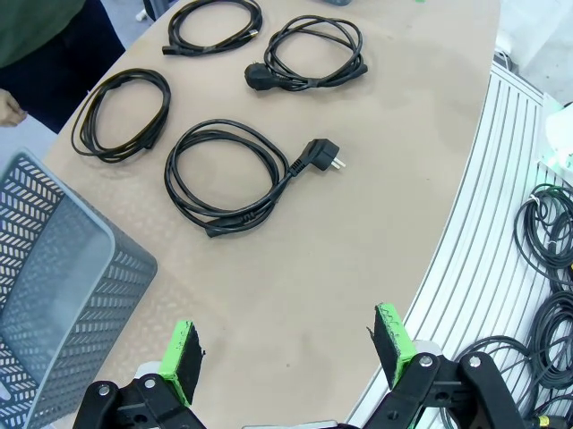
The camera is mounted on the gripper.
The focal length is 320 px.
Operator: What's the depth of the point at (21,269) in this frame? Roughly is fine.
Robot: 38 cm
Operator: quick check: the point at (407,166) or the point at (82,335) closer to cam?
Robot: the point at (82,335)
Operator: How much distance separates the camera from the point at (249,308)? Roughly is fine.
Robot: 37 cm
